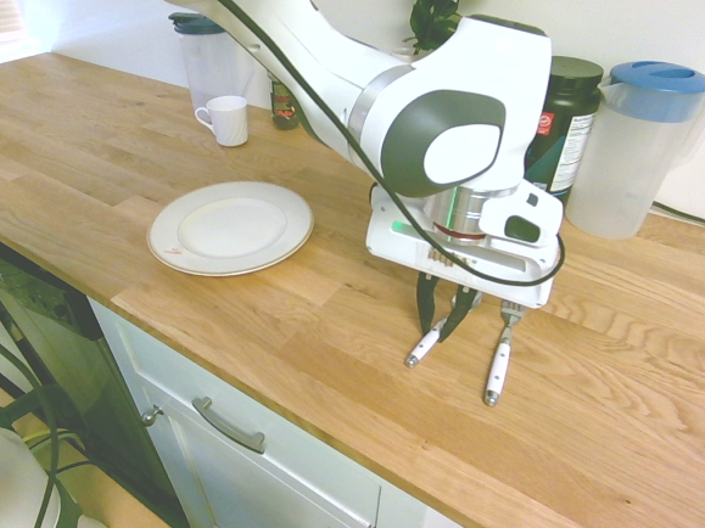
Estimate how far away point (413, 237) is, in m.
0.504
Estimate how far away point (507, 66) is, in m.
0.354
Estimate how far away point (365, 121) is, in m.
0.352
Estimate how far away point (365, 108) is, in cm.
35.3
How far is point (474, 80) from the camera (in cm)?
34.7
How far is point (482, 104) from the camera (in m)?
0.343
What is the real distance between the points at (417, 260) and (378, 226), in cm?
5.6
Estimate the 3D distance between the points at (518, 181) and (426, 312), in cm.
19.3
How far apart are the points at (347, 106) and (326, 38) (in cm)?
6.6
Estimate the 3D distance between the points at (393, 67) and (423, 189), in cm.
9.5
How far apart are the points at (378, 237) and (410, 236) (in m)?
0.040
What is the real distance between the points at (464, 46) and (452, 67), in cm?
2.3
